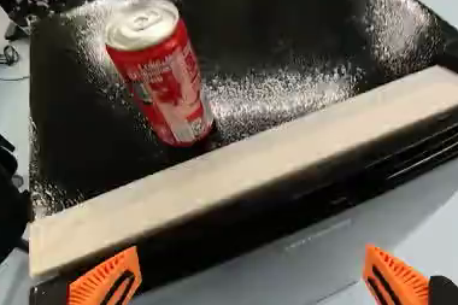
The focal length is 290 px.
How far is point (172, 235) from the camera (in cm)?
23.7
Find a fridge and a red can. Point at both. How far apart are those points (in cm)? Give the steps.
Fridge: at (301, 17), depth ~ 35.1 cm
Red can: at (163, 83), depth ~ 20.8 cm
Gap in the image plane ~ 18.4 cm
Depth gap = 35.1 - 20.8 = 14.3 cm
Straight-line distance = sqrt(gap in the image plane**2 + depth gap**2) = sqrt(18.4**2 + 14.3**2) = 23.3 cm
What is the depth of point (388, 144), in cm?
25.6
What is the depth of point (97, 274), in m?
0.146
